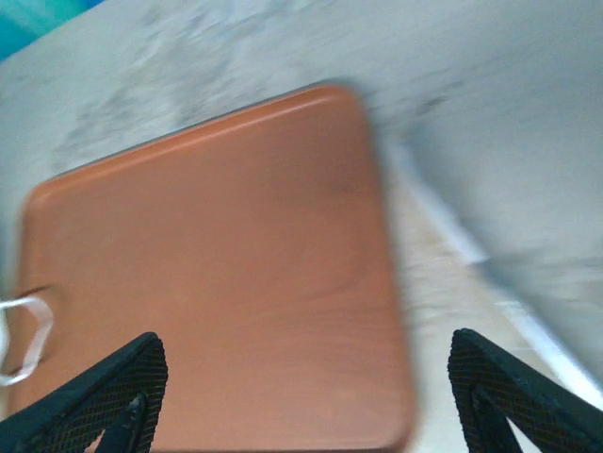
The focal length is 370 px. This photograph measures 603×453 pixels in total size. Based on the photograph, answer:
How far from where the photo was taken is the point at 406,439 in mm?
226

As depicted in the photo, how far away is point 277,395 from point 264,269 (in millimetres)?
90

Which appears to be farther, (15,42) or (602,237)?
(15,42)

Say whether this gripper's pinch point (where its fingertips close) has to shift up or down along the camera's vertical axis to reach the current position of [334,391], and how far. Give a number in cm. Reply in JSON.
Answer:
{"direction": "down", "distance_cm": 7.9}

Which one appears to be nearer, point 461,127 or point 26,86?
point 461,127

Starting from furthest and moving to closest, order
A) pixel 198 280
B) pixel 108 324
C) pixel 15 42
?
pixel 15 42 → pixel 108 324 → pixel 198 280

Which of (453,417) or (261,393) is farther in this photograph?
(261,393)

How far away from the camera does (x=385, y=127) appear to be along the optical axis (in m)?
0.27

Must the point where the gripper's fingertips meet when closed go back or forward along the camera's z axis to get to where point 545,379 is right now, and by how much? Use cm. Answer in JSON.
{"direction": "back", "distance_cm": 2.9}

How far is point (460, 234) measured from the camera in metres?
0.24

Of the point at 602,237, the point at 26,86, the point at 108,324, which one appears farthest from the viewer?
the point at 26,86

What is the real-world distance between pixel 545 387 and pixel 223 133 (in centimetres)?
30.3

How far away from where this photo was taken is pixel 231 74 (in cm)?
34.0

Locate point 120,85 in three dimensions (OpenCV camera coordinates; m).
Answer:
(-0.197, -0.150, 0.397)

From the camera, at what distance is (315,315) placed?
0.26m

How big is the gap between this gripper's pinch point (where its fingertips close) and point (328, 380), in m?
0.17

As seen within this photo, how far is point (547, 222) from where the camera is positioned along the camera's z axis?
22.2 cm

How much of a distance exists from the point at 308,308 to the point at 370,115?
0.15 meters

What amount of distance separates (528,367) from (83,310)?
1.223 ft

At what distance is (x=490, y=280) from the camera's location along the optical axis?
8.95 inches

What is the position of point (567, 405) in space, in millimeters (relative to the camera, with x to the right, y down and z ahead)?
(43, 29, 59)

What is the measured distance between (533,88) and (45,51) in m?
0.55

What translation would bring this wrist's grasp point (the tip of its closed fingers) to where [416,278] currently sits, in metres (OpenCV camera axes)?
(0.075, 0.003, 0.148)

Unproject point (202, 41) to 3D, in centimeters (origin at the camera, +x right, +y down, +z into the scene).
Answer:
(-9.9, -18.1, 36.4)

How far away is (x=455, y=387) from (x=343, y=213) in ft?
0.59

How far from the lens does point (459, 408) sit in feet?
0.30

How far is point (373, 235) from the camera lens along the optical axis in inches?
10.06
